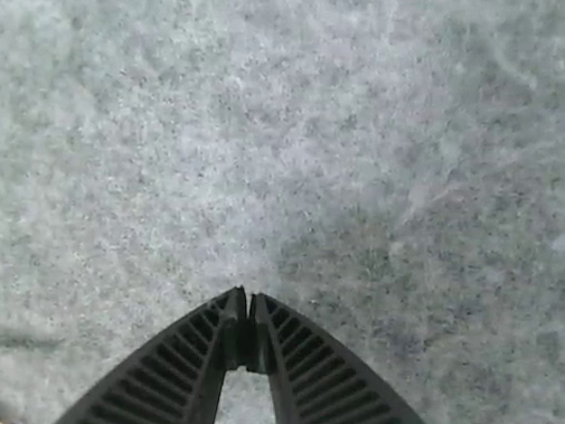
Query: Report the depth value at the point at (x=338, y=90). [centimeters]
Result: 15.3cm
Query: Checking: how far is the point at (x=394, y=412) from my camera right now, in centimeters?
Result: 8.4cm
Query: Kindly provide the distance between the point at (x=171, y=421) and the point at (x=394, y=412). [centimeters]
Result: 3.8cm
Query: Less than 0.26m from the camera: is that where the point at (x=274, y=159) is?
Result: yes
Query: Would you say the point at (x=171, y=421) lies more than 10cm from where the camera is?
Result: no
